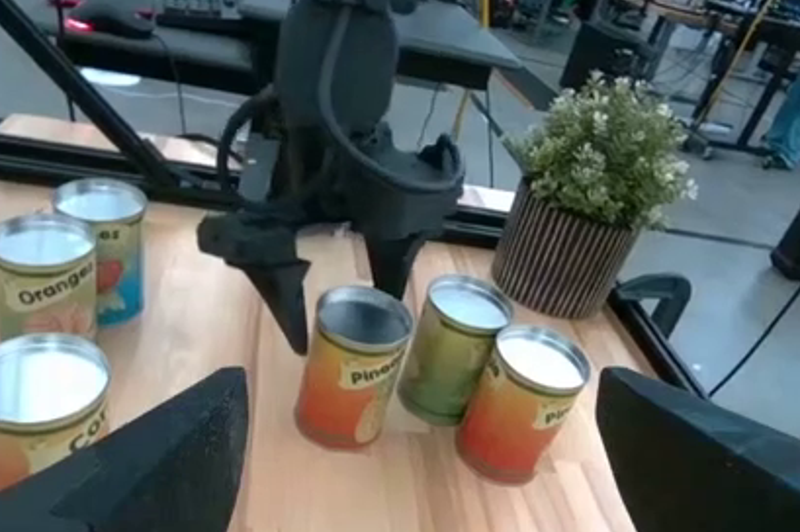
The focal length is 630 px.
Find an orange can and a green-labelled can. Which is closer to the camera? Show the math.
Orange can: at (362, 333), depth ≈ 41.3 cm
Green-labelled can: at (466, 313), depth ≈ 46.1 cm
Depths: 41.3 < 46.1
Closer: orange can
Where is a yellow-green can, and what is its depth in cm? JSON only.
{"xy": [40, 245], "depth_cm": 41.5}
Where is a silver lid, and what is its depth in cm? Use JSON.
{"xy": [40, 376], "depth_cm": 32.6}
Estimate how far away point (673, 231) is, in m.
3.312
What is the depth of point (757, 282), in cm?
298.5
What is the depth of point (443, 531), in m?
0.416
